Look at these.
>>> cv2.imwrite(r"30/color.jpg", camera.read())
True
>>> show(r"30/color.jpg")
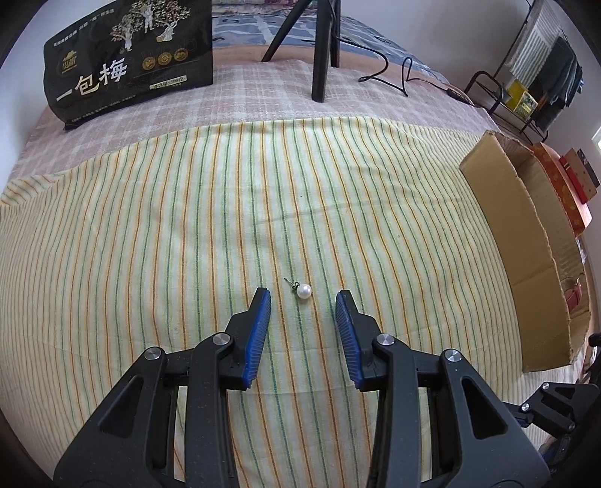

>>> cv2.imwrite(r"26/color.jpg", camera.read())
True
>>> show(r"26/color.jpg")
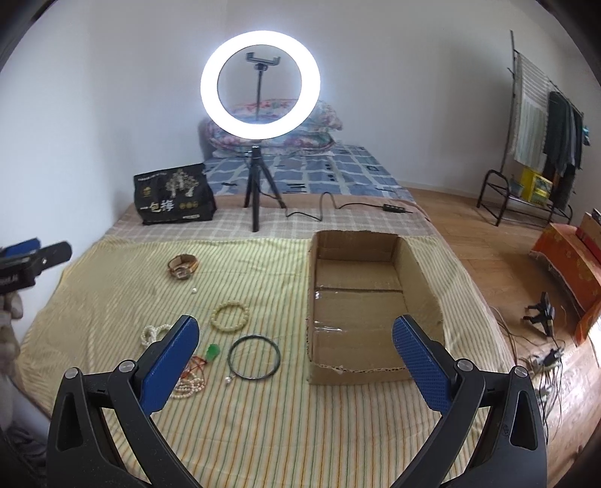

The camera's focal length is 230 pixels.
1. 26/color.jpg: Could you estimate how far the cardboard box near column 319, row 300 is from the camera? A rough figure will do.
0.36m
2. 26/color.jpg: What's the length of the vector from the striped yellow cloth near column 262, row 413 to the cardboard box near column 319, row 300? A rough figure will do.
0.19m
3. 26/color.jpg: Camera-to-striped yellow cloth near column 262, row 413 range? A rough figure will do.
0.22m
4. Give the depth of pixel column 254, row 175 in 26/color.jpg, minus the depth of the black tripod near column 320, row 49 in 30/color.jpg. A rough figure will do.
0.32m
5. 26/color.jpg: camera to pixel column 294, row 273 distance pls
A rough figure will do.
0.42m
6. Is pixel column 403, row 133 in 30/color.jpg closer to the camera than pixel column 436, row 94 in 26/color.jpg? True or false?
true
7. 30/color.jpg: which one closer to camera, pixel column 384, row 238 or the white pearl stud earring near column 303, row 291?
the white pearl stud earring near column 303, row 291
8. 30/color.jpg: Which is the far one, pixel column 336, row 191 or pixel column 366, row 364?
pixel column 336, row 191
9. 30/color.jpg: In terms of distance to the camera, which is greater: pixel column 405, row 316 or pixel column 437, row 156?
pixel column 437, row 156
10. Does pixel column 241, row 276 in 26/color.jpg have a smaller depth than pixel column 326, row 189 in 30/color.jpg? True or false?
false
